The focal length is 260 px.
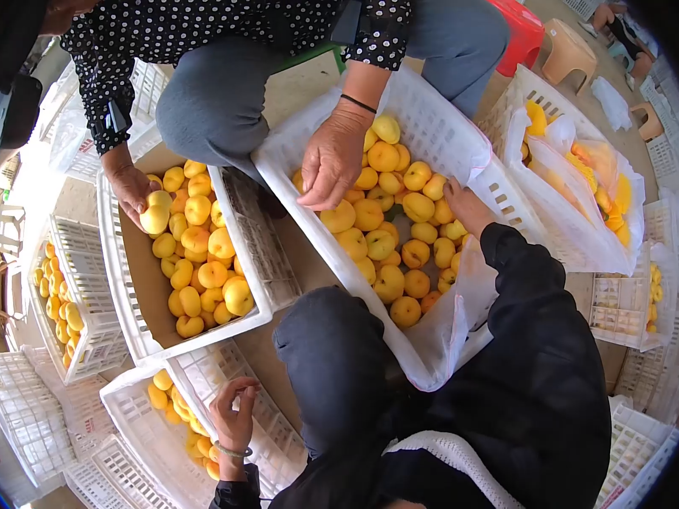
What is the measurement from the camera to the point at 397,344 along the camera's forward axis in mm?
366

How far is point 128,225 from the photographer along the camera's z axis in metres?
0.493

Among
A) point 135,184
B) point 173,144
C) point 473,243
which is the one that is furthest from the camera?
point 473,243

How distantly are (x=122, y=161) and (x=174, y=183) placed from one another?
0.854ft

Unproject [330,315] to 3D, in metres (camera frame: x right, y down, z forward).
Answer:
(-0.009, 0.067, 0.284)

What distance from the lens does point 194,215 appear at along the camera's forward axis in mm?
554

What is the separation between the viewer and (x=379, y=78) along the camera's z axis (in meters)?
0.282

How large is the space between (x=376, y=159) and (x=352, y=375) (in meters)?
0.465

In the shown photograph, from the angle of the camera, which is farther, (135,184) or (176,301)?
(176,301)

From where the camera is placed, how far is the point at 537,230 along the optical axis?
36.1cm

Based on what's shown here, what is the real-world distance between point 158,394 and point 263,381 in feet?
1.046

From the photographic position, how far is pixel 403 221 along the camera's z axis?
663mm

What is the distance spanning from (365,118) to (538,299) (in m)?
0.317

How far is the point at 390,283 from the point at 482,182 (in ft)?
0.965

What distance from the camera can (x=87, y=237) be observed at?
60.5cm

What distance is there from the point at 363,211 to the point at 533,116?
516 mm

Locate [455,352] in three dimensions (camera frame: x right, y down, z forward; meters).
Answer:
(0.174, 0.142, 0.338)

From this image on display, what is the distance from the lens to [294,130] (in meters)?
0.427

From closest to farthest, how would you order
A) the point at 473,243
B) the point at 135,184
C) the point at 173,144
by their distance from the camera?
the point at 173,144, the point at 135,184, the point at 473,243

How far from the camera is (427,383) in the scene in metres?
0.354

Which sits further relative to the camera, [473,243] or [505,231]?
[473,243]

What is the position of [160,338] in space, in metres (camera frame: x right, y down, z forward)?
(-0.399, 0.187, 0.463)
